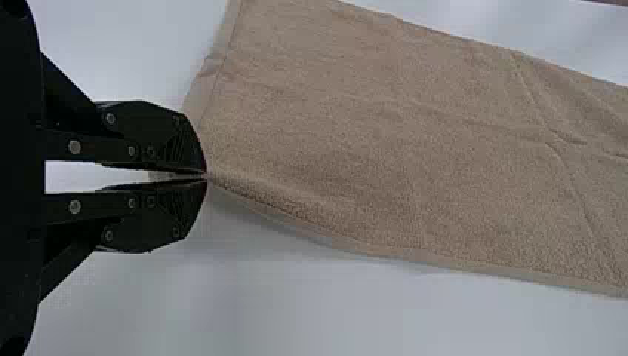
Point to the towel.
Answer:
(356,149)

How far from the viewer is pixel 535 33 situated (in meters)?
0.563
